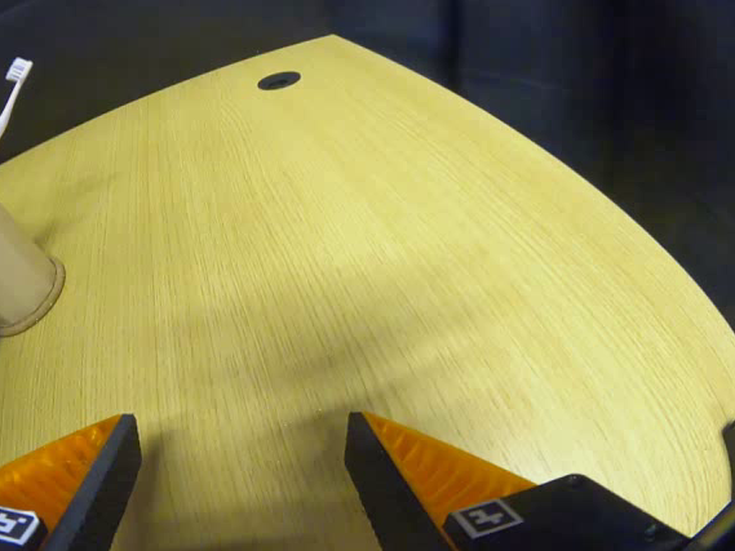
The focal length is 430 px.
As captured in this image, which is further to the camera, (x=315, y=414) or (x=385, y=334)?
(x=385, y=334)

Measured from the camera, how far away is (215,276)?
25.0 centimetres

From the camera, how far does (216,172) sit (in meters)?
0.327

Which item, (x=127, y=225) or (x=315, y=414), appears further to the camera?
(x=127, y=225)

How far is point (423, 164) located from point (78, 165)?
1.246 feet

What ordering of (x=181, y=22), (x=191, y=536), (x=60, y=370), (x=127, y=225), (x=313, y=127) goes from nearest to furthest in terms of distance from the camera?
(x=191, y=536) < (x=60, y=370) < (x=127, y=225) < (x=313, y=127) < (x=181, y=22)

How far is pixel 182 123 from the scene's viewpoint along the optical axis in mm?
398

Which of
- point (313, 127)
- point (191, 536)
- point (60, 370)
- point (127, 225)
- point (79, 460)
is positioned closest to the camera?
point (79, 460)

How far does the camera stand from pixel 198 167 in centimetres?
33.7

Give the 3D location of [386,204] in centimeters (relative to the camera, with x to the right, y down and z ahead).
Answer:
(1.5, -5.3, 27.9)

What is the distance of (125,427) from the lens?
12.1cm

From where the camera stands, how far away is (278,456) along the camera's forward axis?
0.570 ft

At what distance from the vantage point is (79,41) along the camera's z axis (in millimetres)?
347

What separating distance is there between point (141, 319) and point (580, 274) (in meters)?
0.272

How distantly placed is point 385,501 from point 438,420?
79 millimetres

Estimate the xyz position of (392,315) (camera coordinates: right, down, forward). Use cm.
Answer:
(1.4, 2.4, 22.2)

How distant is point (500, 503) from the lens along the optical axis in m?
0.086

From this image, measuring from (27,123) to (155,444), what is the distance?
0.544m

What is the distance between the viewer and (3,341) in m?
0.219

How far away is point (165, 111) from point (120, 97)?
4.20 inches

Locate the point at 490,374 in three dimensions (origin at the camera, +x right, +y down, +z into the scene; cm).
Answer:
(6.3, 5.4, 19.5)

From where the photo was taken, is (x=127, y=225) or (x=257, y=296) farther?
(x=127, y=225)

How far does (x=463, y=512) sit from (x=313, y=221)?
0.746ft
